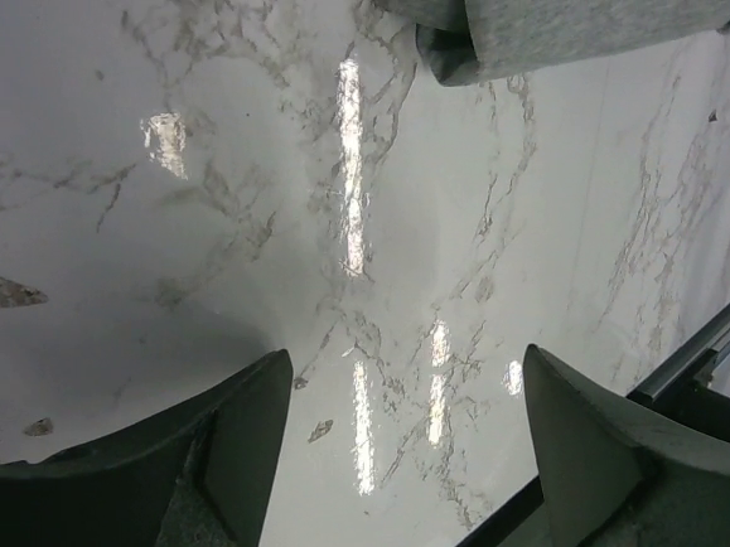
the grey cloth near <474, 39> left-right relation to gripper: right
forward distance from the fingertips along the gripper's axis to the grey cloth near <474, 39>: 6 centimeters
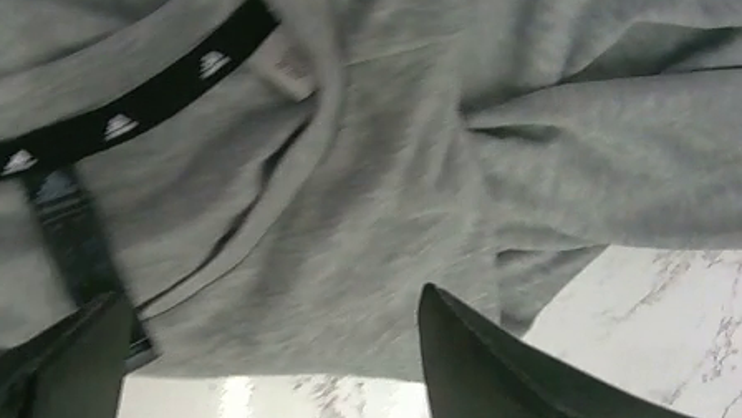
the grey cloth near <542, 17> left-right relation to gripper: right
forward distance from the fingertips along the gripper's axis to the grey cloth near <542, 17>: 11 centimeters
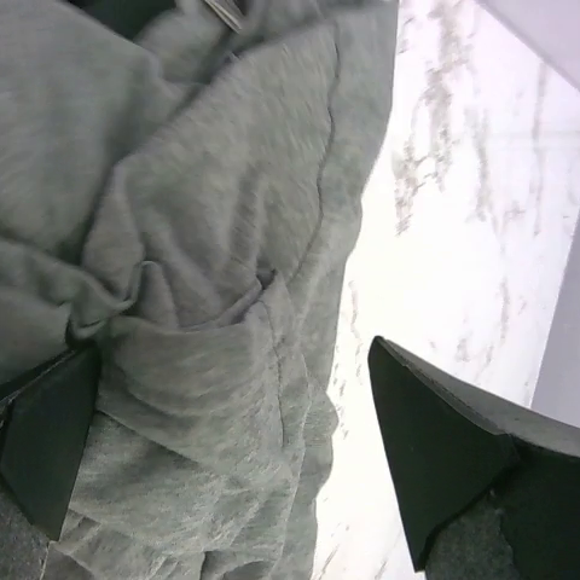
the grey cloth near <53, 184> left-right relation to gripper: left
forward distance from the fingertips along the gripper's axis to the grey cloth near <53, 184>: 2 centimeters
